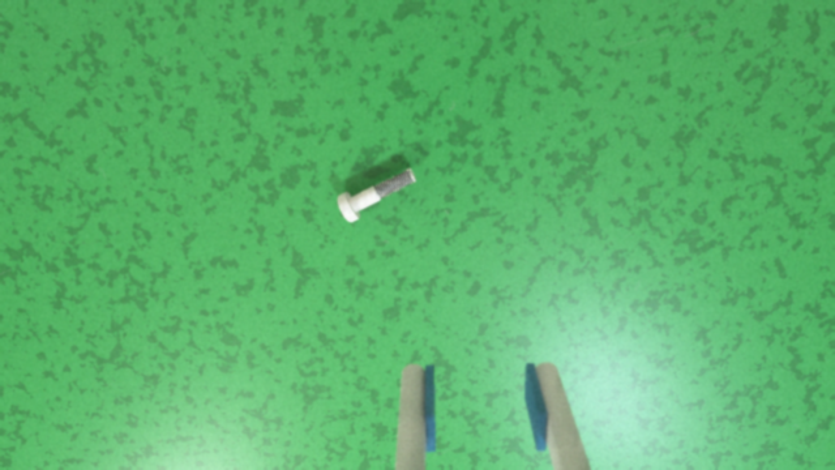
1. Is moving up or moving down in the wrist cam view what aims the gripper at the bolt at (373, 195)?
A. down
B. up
B.
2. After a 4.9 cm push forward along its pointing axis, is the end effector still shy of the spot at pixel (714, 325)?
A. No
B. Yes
B.
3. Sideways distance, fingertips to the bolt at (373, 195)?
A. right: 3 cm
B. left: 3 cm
B.
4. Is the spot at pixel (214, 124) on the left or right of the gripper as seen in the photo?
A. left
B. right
A.
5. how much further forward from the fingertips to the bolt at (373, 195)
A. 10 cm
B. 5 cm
A.
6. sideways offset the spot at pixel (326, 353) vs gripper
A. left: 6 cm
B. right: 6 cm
A.
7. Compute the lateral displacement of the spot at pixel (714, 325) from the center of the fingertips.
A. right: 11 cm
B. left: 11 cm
A.
